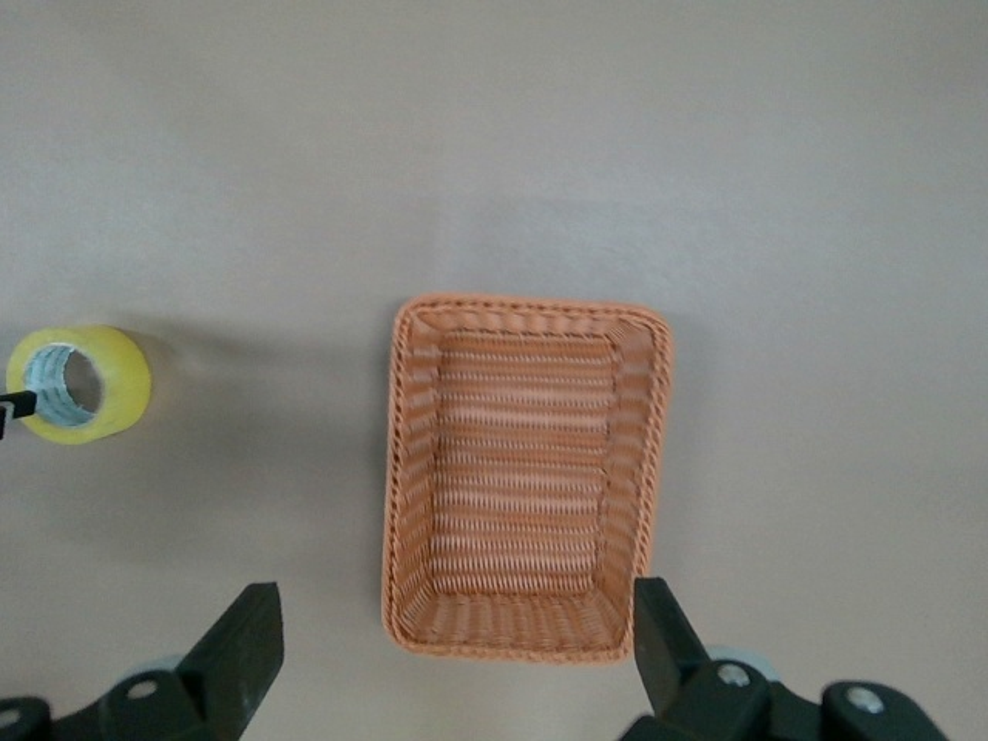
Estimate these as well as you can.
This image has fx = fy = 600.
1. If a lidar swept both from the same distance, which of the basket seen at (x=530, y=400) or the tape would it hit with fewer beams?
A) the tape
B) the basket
A
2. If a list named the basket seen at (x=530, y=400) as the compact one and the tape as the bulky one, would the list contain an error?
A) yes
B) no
A
